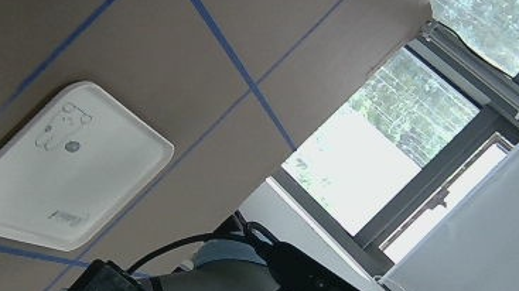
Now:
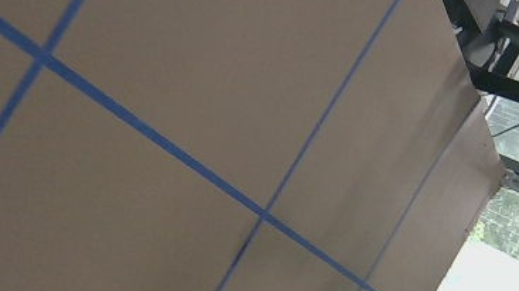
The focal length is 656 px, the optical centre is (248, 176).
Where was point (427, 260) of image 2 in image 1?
[324, 85]
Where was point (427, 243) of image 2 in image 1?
[330, 66]
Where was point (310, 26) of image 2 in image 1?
out of view
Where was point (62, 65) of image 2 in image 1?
out of view
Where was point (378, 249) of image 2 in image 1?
[279, 51]
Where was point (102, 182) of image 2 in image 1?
out of view
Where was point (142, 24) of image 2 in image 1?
out of view
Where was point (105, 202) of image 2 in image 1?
out of view
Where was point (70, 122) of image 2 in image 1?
out of view
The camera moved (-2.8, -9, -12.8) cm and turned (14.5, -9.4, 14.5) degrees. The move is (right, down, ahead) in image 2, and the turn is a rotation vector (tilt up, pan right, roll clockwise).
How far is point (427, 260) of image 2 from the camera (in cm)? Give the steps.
In image 1: (324, 85)
Lens distortion: small
Corrected for the turn = (324, 85) rotated by (-14.5, 9.4, -14.5) degrees = (430, 220)
Shift in y = 220 − 260 = -40 px
Pixels from centre = 220 − 176 = 44 px
Depth = (focal length × move down − pixels from centre × move ahead) ÷ shift = (656 × (-9) − 44 × (-12.8)) ÷ (-40) = (-5904 − (-563.2)) ÷ (-40) = -5340.8 ÷ (-40) = 133.5 cm
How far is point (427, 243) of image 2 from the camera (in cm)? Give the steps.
In image 1: (330, 66)
Lens distortion: small
Corrected for the turn = (330, 66) rotated by (-14.5, 9.4, -14.5) degrees = (430, 200)
Shift in y = 200 − 243 = -43 px
Pixels from centre = 200 − 176 = 24 px
Depth = (focal length × move down − pixels from centre × move ahead) ÷ shift = (656 × (-9) − 24 × (-12.8)) ÷ (-43) = (-5904 − (-307.2)) ÷ (-43) = -5596.8 ÷ (-43) = 130.2 cm
